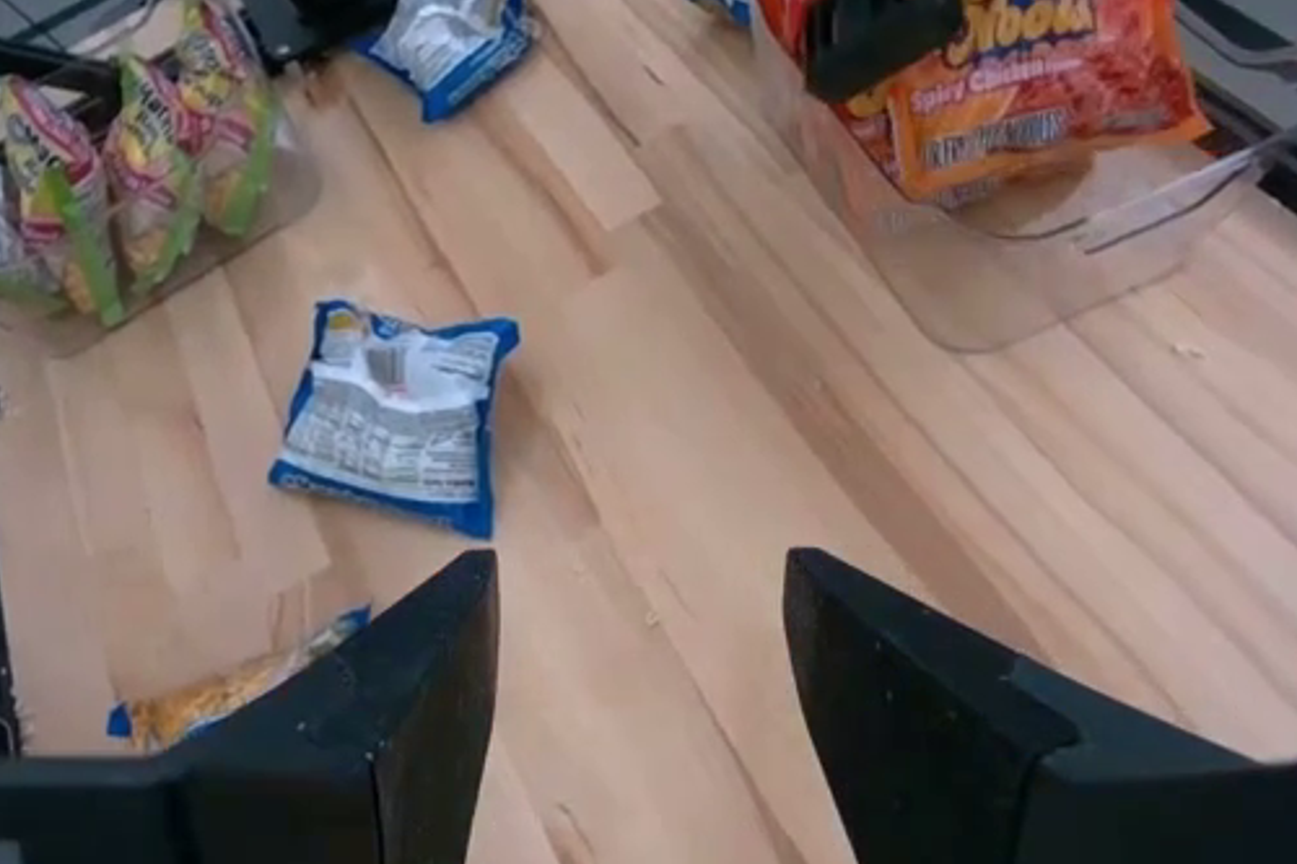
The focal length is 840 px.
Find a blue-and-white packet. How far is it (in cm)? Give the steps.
Location: (390, 406)
Endpoints: (380, 505), (405, 323)
Size in pixels = √((405 − 380)² + (505 − 323)²) = 184 px
True size ≈ 10.6 cm
Depth = focal length × true size ÷ size in pixels = 840 × 10.6 ÷ 184 = 48.4 cm
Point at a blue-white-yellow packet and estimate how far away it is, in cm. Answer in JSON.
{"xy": [455, 40], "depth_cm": 58.5}
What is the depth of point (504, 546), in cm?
44.3
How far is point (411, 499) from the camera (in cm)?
44.0
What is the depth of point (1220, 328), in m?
0.41
